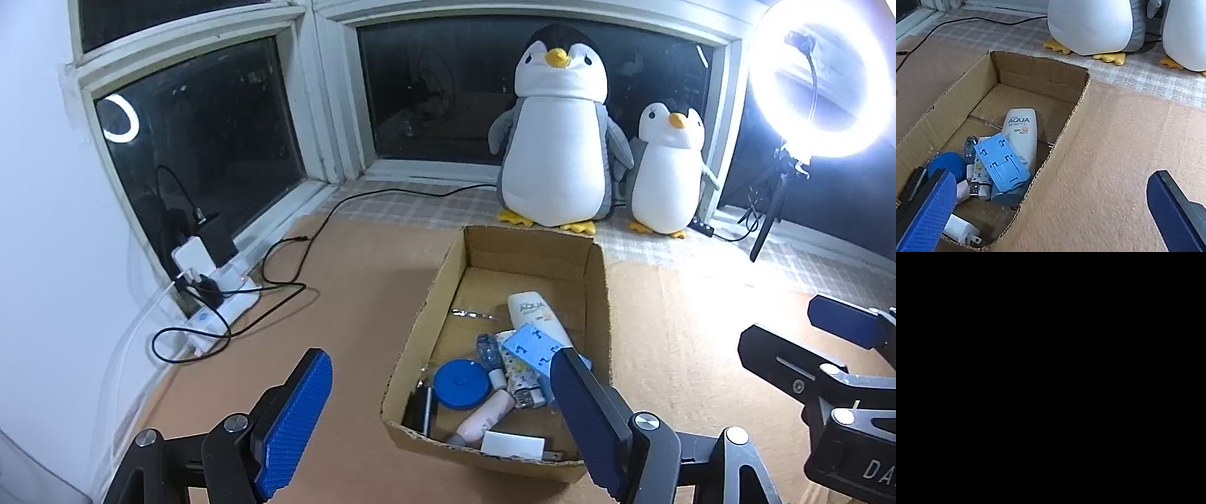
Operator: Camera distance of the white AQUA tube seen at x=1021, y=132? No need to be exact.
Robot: 35 cm.
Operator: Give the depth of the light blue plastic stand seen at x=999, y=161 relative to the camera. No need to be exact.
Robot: 31 cm.
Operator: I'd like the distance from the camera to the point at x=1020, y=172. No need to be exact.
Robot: 30 cm.
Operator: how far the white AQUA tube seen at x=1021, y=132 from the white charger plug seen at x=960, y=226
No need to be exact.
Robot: 13 cm.
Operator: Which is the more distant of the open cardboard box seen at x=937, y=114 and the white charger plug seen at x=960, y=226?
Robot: The open cardboard box.
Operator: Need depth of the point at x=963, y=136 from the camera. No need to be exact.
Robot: 39 cm.
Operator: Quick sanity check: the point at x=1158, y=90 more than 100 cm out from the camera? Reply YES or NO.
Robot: NO.
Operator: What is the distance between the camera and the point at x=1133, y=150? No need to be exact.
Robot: 36 cm.
